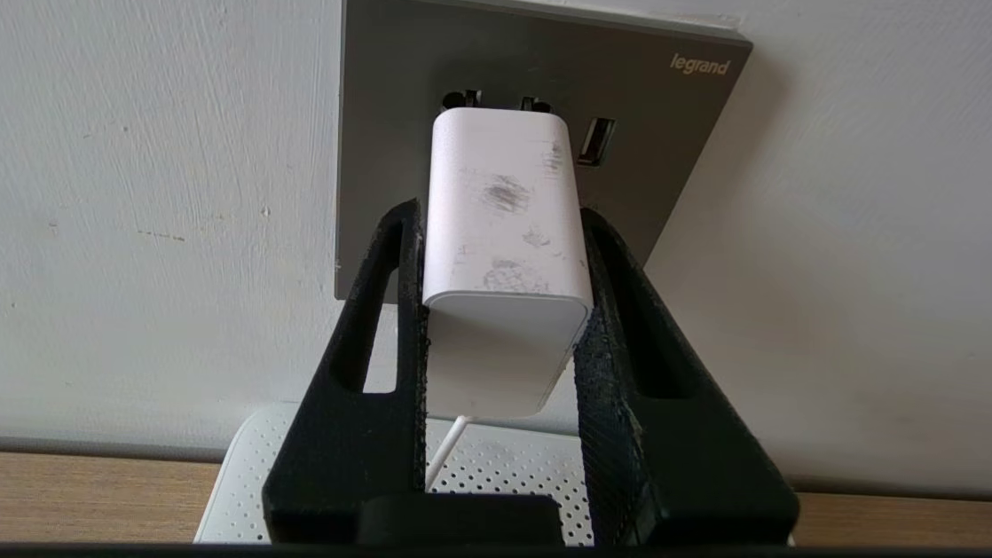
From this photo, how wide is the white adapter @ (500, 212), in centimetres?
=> 2.8 centimetres
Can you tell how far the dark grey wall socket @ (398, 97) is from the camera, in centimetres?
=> 13.0 centimetres
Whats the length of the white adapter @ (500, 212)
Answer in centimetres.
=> 6.9 centimetres
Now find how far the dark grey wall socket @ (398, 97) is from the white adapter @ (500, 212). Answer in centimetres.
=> 4.3 centimetres
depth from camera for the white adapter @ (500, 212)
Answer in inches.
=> 4.1 inches
